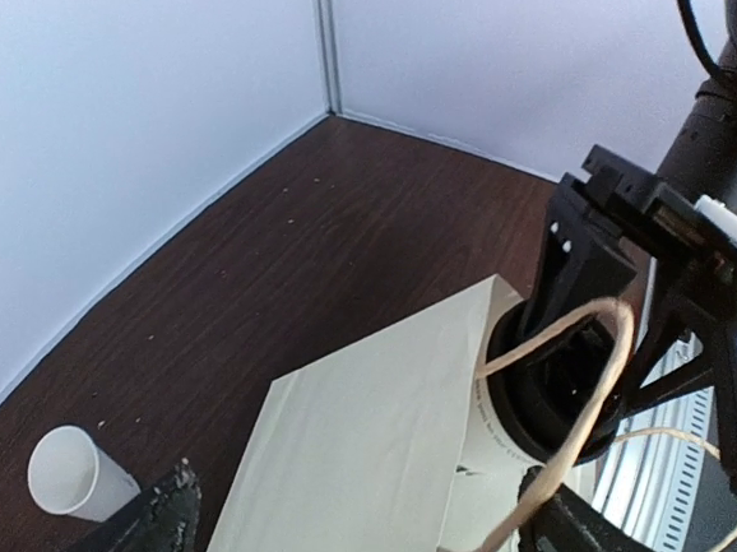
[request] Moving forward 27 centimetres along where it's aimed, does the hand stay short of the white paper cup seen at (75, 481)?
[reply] no
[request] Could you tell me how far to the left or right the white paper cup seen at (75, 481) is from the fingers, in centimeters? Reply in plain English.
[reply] Seen from the wrist camera, the white paper cup seen at (75, 481) is offset from the fingertips by 30.0 centimetres left.
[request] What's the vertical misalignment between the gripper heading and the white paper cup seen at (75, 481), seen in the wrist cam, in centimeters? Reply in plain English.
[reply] In the eye-in-hand camera, the up/down gap between the gripper's aim and the white paper cup seen at (75, 481) is 26.3 centimetres down.
